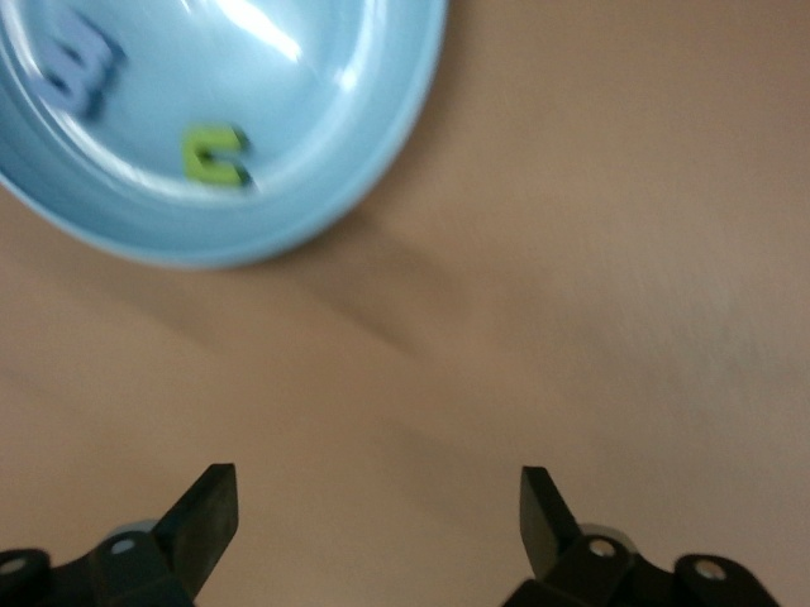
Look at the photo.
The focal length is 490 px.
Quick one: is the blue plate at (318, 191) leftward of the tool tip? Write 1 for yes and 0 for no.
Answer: 1
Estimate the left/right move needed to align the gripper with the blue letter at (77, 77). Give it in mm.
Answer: 120 millimeters left
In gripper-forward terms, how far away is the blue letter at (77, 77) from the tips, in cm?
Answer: 4.0 centimeters
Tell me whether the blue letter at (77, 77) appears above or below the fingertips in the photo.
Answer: above
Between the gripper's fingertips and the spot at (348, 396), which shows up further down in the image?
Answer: the gripper's fingertips
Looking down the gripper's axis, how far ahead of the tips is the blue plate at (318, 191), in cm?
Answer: 3.7 centimeters
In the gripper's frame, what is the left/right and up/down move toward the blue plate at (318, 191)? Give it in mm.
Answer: 25 millimeters left, 105 millimeters up
